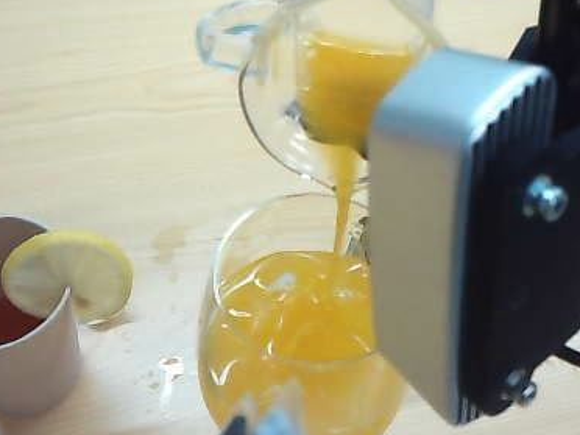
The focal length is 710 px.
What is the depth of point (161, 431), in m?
0.382
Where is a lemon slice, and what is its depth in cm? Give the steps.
Location: (67, 272)
Edge pixels: (4, 265), (133, 285)
Size in the image = √((133 − 4)² + (285 − 265)²) = 131 px
True size ≈ 5.8 cm
Depth = focal length × true size / size in the image = 710 × 5.8 / 131 = 31.4 cm
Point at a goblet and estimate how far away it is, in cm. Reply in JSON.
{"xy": [301, 325], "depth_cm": 24.1}
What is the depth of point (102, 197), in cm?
48.5
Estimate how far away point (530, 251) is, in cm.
12.0
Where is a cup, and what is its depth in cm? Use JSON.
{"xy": [331, 75], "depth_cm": 19.9}
